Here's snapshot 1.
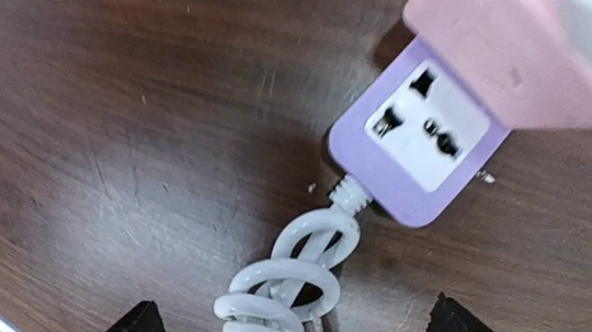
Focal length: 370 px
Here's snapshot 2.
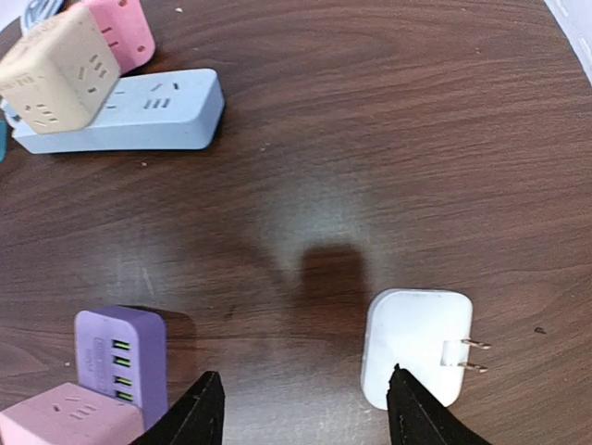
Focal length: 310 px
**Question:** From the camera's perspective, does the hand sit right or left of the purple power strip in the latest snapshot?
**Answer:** right

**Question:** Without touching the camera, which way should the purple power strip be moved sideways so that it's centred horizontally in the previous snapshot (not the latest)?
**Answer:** left

